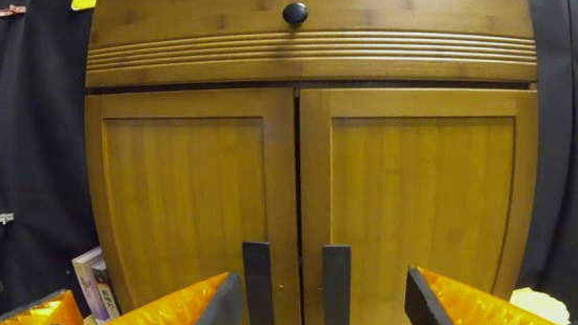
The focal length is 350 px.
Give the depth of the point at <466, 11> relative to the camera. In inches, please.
Approximately 11.6 inches.
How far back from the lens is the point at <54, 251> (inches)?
I'd estimate 31.0 inches.
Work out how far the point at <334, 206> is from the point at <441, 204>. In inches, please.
About 4.6 inches, straight-line.
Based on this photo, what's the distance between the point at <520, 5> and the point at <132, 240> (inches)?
About 23.0 inches apart.
